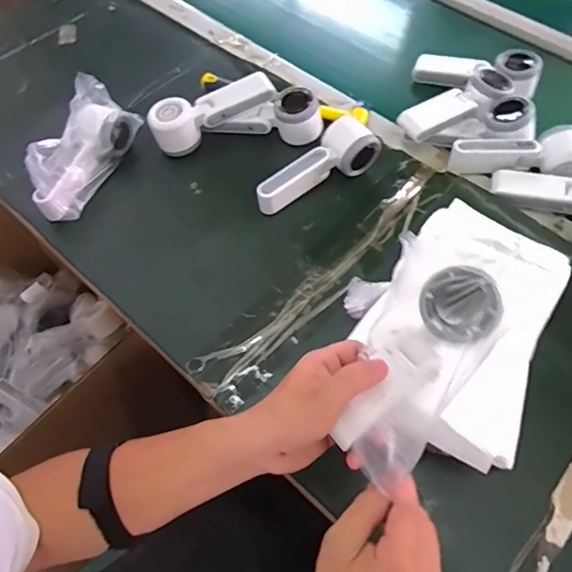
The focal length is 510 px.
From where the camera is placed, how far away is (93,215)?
64.1 cm

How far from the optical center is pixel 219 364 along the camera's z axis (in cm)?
53.3

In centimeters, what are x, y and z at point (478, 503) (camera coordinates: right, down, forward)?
(17.4, 19.8, 46.1)

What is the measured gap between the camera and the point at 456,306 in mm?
366

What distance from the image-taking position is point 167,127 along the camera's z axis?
0.649 metres

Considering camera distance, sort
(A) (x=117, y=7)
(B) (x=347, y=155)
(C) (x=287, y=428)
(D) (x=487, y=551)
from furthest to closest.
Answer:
(A) (x=117, y=7), (B) (x=347, y=155), (D) (x=487, y=551), (C) (x=287, y=428)

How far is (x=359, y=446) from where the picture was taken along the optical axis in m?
0.386

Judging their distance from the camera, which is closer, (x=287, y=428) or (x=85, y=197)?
(x=287, y=428)

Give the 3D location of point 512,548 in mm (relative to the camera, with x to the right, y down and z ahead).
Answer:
(199, 230, 445)

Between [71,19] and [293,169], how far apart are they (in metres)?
0.527

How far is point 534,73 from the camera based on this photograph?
2.267 ft

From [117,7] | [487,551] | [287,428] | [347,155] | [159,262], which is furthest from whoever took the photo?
[117,7]

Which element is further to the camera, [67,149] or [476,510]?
[67,149]

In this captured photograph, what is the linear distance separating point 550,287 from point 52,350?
2.520 feet

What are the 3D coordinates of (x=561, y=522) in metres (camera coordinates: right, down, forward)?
(0.246, 0.211, 0.452)

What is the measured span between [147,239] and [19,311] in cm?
38.4

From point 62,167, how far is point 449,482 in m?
0.546

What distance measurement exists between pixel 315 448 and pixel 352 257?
0.806 feet

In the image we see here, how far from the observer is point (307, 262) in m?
0.599

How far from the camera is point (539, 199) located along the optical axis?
2.003 feet

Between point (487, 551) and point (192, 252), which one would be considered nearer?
point (487, 551)

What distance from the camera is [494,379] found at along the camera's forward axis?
1.537 feet
